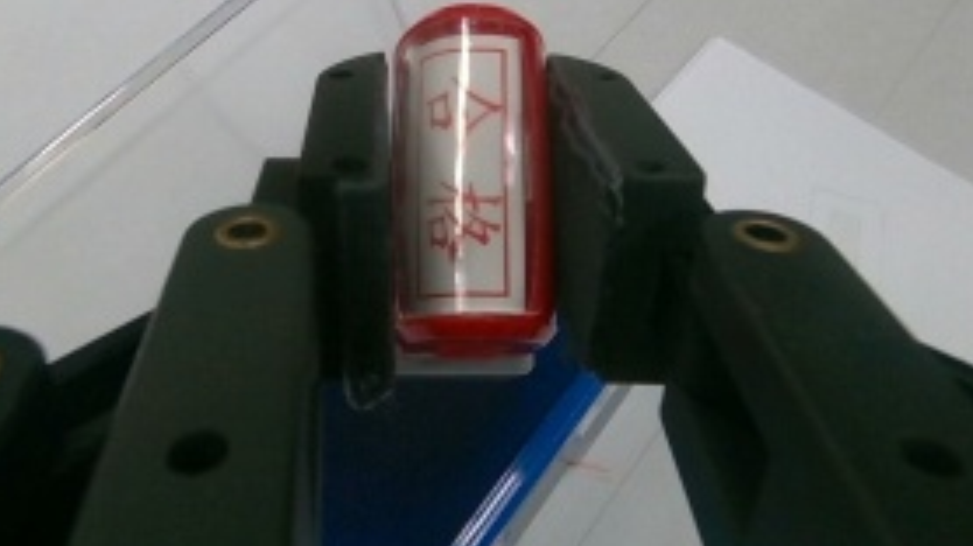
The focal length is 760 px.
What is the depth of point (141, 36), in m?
0.29
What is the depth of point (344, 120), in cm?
9.6
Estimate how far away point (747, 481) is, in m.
0.07
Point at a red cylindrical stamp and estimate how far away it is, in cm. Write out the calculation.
Location: (470, 201)
Edges: (467, 5), (476, 354)
Apparent span = sqrt((476 - 467)^2 + (354 - 5)^2) = 349 px
Real span: about 4.9 cm
Depth = focal length * real span / apparent span = 760 * 4.9 / 349 = 10.7 cm
